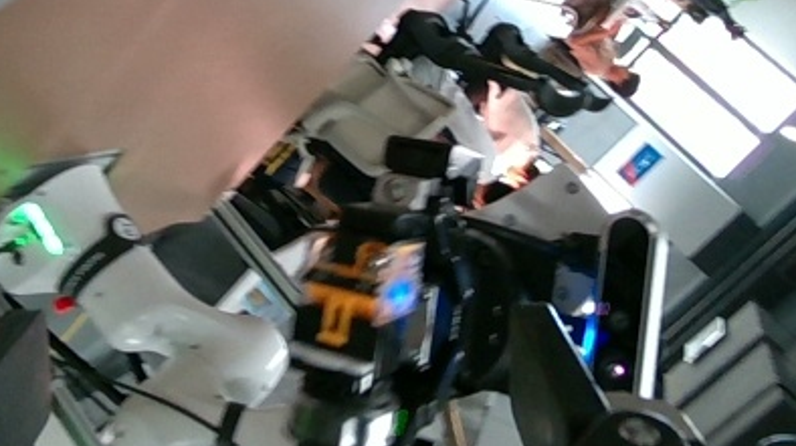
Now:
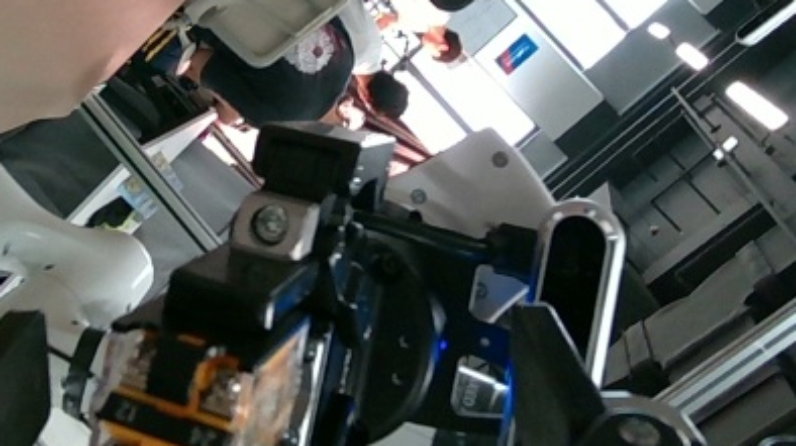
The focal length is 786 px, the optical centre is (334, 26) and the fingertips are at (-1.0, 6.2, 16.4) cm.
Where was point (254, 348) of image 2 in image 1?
[390, 240]
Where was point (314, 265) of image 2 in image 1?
[425, 216]
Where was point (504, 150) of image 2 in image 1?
[575, 181]
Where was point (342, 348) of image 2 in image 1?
[449, 300]
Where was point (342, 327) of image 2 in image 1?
[447, 278]
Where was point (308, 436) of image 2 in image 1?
[426, 357]
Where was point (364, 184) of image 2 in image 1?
[458, 175]
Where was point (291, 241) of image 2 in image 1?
[409, 198]
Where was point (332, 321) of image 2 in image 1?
[440, 274]
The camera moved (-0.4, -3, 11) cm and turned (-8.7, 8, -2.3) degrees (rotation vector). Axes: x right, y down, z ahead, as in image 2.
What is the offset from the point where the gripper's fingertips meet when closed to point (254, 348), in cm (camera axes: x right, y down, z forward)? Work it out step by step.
Same point in image 1: (390, 240)
Lens distortion: small
Without the rotation = (390, 240) rotated by (8.7, -8, 2.3) degrees = (274, 116)
Disparity in y = 116 - 348 = -232 px
Pixels from centre = 116 - 26 = 90 px
Depth = (focal length * move down - pixels from centre * move ahead) / disparity = (786 * (-3) - 90 * 11) / (-232) = (-2358 - 990) / (-232) = -3348 / (-232) = 14.4 cm
Right of the camera = (x - centre x) * depth / focal length = (254 - 334) * 14.4 / 786 = -1.5 cm
Down from the camera = (y - centre y) * depth / focal length = (348 - 26) * 14.4 / 786 = 5.9 cm
Offset = (right, down, depth) - fingertips = (-1.5, 5.9, 14.4) - (-1.0, 6.2, 16.4) = (-0.5, -0.3, -2.0) cm
Is that point where the fingertips would close? yes
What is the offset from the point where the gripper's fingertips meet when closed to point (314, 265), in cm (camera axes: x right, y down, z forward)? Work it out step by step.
Same point in image 1: (425, 216)
Lens distortion: small
Without the rotation = (425, 216) rotated by (8.7, -8, 2.3) degrees = (309, 94)
Disparity in y = 94 - 265 = -171 px
Pixels from centre = 94 - 26 = 68 px
Depth = (focal length * move down - pixels from centre * move ahead) / disparity = (786 * (-3) - 68 * 11) / (-171) = (-2358 - 748) / (-171) = -3106 / (-171) = 18.2 cm
Right of the camera = (x - centre x) * depth / focal length = (314 - 334) * 18.2 / 786 = -0.5 cm
Down from the camera = (y - centre y) * depth / focal length = (265 - 26) * 18.2 / 786 = 5.5 cm
Offset = (right, down, depth) - fingertips = (-0.5, 5.5, 18.2) - (-1.0, 6.2, 16.4) = (0.5, -0.7, 1.8) cm
Is that point where the fingertips would close? no
